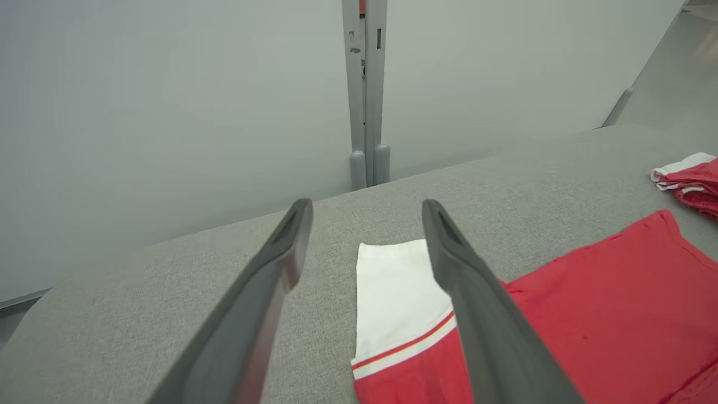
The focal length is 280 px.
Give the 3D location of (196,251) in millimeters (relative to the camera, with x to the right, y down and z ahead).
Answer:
(-208, 74, 340)

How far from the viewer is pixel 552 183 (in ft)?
1.290

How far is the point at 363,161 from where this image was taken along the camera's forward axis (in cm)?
68.1

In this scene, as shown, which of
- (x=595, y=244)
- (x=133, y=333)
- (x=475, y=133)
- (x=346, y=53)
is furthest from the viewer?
(x=475, y=133)

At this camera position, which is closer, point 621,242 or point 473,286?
point 473,286

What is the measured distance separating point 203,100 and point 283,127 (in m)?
0.149

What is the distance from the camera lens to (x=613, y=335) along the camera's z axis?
0.245 metres

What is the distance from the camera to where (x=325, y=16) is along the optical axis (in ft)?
1.493

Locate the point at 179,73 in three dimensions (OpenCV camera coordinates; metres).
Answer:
(-0.292, -0.192, 0.429)

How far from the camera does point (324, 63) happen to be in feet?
1.653

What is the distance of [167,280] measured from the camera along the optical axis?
0.308 metres

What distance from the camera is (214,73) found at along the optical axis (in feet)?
1.471

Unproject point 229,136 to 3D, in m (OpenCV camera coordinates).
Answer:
(-0.256, -0.109, 0.527)

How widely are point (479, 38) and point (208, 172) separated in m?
0.645

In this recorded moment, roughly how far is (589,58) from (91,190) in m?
1.241

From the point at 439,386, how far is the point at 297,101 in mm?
497

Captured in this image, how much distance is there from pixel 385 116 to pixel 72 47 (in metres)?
0.543

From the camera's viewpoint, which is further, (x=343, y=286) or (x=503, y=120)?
(x=503, y=120)

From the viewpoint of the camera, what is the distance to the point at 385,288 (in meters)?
0.284

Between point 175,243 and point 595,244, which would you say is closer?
point 595,244

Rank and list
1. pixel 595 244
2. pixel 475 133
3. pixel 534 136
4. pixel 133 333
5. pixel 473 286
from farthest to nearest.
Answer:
pixel 534 136 → pixel 475 133 → pixel 595 244 → pixel 133 333 → pixel 473 286

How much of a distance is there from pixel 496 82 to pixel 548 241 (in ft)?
1.678

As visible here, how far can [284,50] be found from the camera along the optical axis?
0.464m
